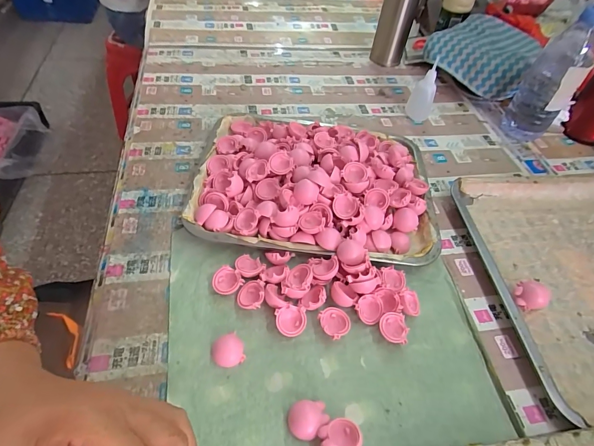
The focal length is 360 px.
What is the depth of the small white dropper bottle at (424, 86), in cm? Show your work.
Edge pixels: (439, 57), (412, 120)
True size ≈ 11.2 cm
Size in pixels = √((439 - 412)² + (120 - 57)²) = 69 px
Depth = focal length · true size / size in pixels = 360 · 11.2 / 69 = 58.4 cm
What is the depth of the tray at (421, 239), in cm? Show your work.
Edge pixels: (184, 208), (441, 242)
True size ≈ 33.2 cm
Size in pixels = √((441 - 184)² + (242 - 208)²) = 259 px
Depth = focal length · true size / size in pixels = 360 · 33.2 / 259 = 46.1 cm
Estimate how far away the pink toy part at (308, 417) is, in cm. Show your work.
Edge pixels: (286, 420), (329, 420)
True size ≈ 3.6 cm
Size in pixels = 329 - 286 = 43 px
Depth = focal length · true size / size in pixels = 360 · 3.6 / 43 = 30.1 cm
